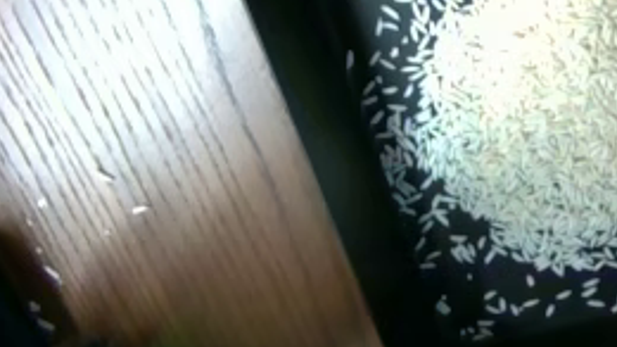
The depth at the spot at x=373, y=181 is 28 centimeters.
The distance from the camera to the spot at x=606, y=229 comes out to 27 centimeters.
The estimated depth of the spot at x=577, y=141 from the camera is 26 centimeters.
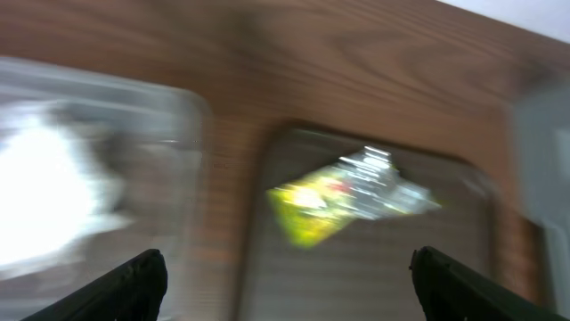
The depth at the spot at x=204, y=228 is 26 centimeters.
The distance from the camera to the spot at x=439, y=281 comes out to 8 centimeters.
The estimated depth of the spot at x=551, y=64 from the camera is 44 centimeters.
